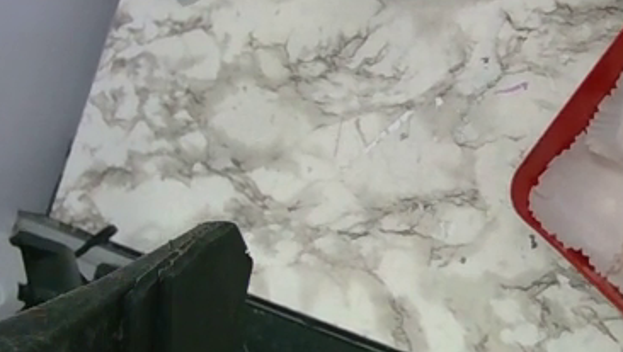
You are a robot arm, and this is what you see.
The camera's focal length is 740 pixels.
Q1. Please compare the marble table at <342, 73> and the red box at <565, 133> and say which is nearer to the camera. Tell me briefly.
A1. The red box sits closer.

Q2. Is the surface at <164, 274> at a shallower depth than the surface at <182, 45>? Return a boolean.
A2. true

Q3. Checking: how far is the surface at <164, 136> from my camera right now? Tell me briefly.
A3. The camera is 75.9 centimetres from the surface at <164, 136>.

